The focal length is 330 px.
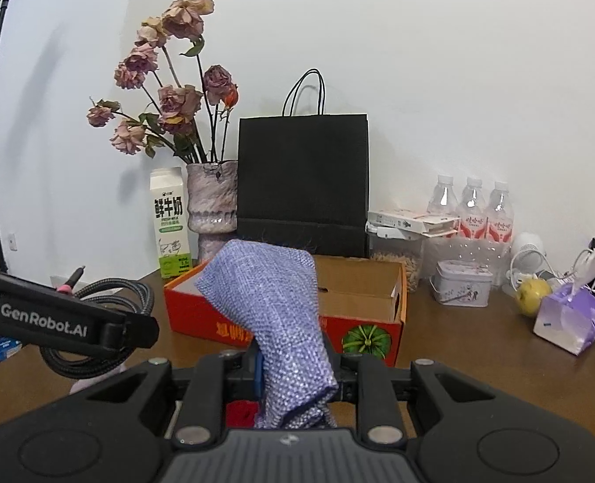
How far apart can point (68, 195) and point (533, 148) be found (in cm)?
137.3

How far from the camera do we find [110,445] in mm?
44

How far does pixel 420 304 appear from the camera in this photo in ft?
1.79

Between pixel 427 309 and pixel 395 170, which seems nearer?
pixel 427 309

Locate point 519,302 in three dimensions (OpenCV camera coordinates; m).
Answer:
(0.399, 0.103, 0.480)

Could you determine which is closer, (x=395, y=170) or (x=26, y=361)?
(x=26, y=361)

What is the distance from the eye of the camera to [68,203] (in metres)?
0.95

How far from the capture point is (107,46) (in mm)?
764

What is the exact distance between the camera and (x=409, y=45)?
57.2 cm

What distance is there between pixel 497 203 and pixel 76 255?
1301 millimetres

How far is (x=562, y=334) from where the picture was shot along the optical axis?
369 mm

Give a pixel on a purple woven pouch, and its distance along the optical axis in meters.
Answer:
[277, 304], 0.123 meters

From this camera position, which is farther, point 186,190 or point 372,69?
point 186,190

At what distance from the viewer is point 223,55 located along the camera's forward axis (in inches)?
27.11

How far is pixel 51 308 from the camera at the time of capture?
8.5 cm

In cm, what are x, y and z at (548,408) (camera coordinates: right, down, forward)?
(29.9, 18.9, 26.1)

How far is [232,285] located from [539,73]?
76.6 centimetres

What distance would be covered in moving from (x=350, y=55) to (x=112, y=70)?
0.70 metres
